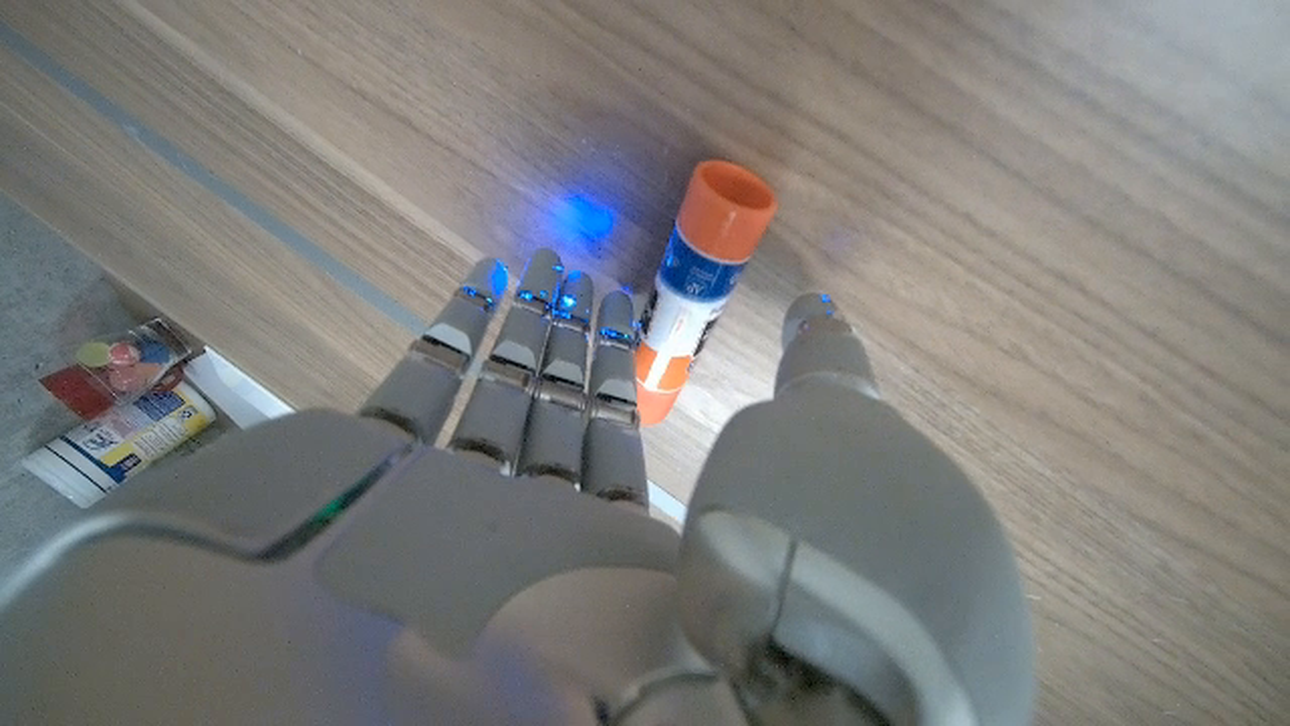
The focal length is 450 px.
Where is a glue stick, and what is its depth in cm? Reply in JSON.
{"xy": [728, 208], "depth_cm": 12.8}
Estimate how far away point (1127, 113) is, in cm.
10.3
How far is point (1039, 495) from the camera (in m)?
0.167
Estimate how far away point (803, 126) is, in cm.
13.2
